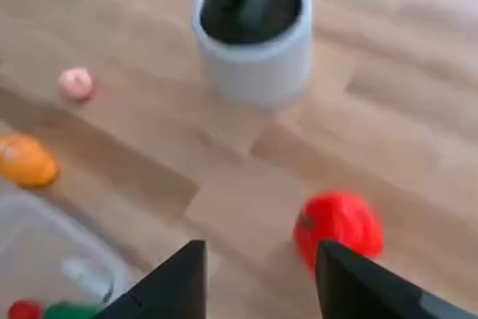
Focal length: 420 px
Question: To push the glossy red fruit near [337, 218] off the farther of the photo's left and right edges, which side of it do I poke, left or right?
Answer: right

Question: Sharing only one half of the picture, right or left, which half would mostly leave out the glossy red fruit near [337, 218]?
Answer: left

